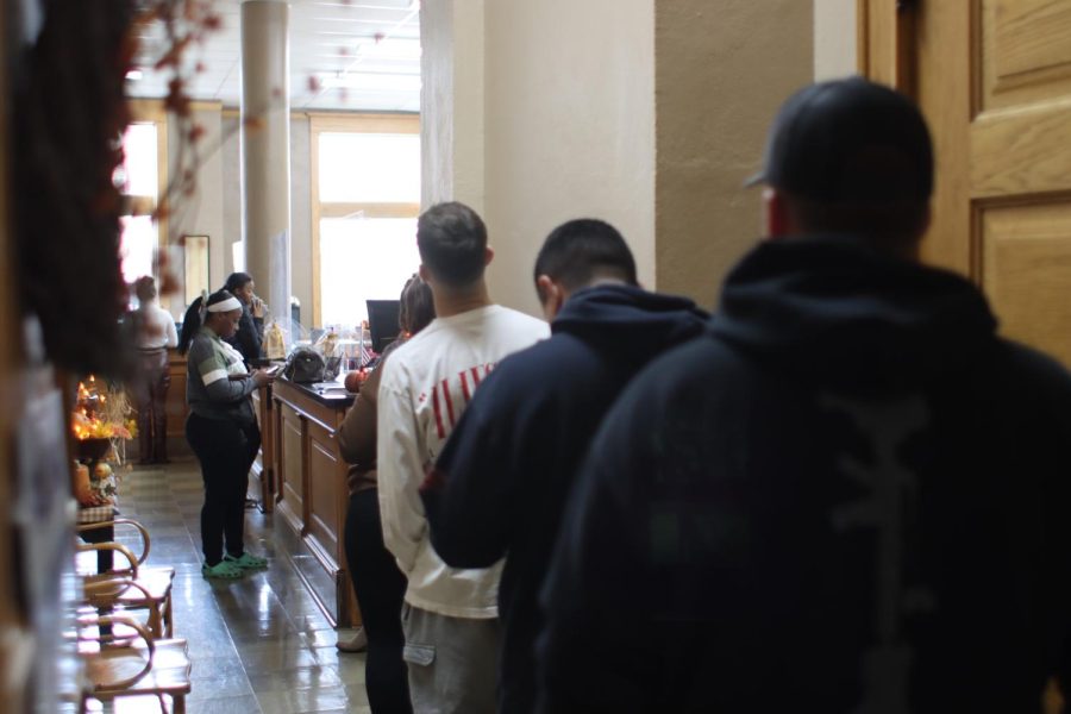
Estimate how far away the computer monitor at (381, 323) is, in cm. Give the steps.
Edge pixels: (377, 299), (378, 354)
True size ≈ 32.8 cm
Apparent size = √((378 - 377)² + (354 - 299)²) = 55 px
Focal length ≈ 1280 px
Depth = focal length × true size / apparent size = 1280 × 32.8 / 55 = 763.3 cm
